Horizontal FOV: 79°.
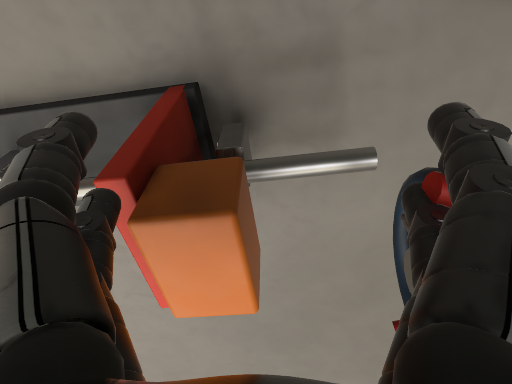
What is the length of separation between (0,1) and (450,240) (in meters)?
0.38

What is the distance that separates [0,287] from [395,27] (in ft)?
1.05

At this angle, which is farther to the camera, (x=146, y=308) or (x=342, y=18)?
(x=146, y=308)

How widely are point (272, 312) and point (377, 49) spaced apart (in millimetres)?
425

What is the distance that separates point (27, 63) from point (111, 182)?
0.738ft

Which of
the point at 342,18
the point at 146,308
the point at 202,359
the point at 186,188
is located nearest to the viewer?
the point at 186,188

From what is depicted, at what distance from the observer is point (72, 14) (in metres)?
0.27

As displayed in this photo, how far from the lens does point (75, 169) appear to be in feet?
0.32

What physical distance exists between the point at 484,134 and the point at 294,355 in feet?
2.05

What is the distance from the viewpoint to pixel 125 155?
0.629 feet

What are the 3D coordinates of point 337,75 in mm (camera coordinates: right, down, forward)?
(78, -112, 298)

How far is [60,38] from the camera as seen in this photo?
0.938 feet

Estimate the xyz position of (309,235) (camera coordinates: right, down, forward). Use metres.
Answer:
(0.073, 0.059, 0.423)

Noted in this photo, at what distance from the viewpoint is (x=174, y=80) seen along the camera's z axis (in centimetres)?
30.6

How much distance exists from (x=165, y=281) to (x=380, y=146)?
26.6 cm

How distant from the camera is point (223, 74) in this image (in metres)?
0.30

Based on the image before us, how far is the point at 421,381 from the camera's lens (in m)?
0.04

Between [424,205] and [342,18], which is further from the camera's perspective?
[342,18]

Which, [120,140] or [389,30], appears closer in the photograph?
[389,30]

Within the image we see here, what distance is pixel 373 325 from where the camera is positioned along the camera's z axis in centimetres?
54.6

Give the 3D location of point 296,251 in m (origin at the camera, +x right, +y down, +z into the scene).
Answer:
(0.058, 0.084, 0.442)

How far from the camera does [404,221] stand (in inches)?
7.62

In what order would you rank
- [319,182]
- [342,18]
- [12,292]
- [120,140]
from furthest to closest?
[319,182] > [120,140] > [342,18] > [12,292]
